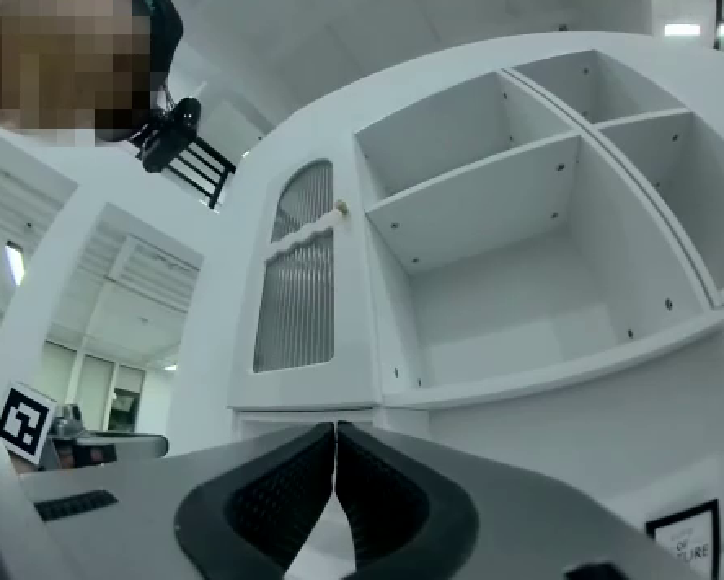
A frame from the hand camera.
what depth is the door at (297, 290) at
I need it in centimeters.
42.3 cm.
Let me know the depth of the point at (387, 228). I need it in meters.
0.461 m.
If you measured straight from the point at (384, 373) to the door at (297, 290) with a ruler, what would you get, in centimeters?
21.6 cm.
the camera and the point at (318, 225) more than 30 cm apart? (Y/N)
Y.
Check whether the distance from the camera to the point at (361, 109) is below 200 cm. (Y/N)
Y.
